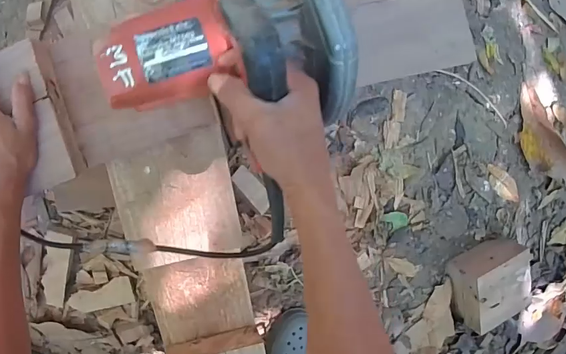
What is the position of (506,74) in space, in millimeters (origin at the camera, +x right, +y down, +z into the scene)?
(619, -300, 988)

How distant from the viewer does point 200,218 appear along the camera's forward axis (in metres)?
0.591

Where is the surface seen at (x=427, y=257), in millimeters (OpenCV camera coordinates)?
(378, 195, 999)

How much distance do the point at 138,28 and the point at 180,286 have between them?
0.459 metres

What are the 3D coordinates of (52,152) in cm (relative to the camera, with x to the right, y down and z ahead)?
(-24.7, -3.4, 39.5)

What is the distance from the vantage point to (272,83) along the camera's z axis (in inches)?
11.73

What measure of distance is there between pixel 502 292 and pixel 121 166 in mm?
910

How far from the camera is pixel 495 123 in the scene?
999 millimetres

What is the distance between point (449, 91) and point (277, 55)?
0.791 m

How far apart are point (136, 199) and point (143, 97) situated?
24.8 cm

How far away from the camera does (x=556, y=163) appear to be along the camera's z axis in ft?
3.410

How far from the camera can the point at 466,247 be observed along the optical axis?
1.016 m

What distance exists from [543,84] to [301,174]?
1.089 meters

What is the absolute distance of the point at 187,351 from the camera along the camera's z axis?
639mm

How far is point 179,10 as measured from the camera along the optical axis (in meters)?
0.349

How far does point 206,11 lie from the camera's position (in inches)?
13.63

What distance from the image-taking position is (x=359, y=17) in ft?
1.517
